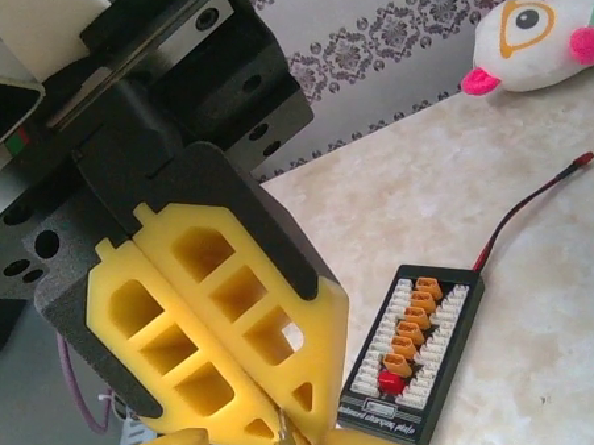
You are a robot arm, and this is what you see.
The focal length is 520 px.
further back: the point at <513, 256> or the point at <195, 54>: The point at <513, 256>.
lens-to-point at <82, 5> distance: 0.107 m.
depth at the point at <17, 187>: 0.105 m.
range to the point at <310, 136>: 0.705 m.
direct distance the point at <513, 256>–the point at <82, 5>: 0.386 m.
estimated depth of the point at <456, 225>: 0.469 m.
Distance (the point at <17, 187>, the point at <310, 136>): 0.614 m.
